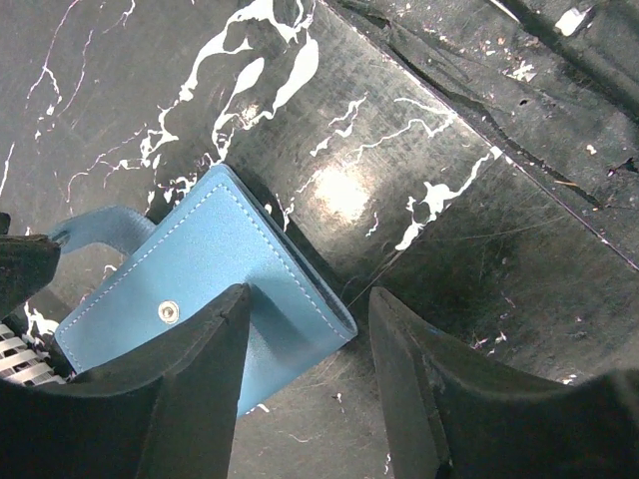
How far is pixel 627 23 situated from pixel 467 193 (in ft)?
0.207

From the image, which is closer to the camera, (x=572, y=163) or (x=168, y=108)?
(x=572, y=163)

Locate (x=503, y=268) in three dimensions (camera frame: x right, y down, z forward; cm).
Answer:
(5.9, 0.9, 13.8)

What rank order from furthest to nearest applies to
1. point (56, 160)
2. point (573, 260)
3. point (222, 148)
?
point (56, 160), point (222, 148), point (573, 260)

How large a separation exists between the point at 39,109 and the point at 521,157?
0.643ft

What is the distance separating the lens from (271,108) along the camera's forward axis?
154 millimetres

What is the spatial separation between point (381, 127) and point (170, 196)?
0.088m

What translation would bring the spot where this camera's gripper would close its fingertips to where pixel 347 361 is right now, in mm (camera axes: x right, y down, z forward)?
(15, 26, 10)

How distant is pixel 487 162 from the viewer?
13.5cm

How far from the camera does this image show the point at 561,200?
0.431ft

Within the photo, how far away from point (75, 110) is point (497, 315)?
0.185m

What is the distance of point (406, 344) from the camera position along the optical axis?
93 mm

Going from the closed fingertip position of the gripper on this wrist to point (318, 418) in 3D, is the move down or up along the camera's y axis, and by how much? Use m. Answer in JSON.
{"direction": "down", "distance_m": 0.051}

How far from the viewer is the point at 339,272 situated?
0.155 meters

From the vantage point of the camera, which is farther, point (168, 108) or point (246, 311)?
point (168, 108)

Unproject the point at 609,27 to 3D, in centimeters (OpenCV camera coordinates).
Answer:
(8.3, -6.1, 12.4)

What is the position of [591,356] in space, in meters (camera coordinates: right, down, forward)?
(0.085, 0.037, 0.134)

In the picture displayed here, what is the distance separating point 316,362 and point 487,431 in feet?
0.334

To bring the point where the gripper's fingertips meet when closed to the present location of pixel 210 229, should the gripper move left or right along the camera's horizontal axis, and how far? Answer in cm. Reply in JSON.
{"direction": "left", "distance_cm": 3.4}

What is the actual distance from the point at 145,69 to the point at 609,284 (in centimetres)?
17.9

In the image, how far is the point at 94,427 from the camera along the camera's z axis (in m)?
0.048

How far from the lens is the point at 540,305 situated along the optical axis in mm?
136

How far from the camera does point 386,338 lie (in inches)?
4.46

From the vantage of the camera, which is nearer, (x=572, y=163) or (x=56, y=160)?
(x=572, y=163)

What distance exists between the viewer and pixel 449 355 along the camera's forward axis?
8.5 cm

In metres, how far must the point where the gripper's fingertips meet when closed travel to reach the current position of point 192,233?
0.046

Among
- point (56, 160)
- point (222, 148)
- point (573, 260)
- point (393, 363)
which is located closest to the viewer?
point (393, 363)
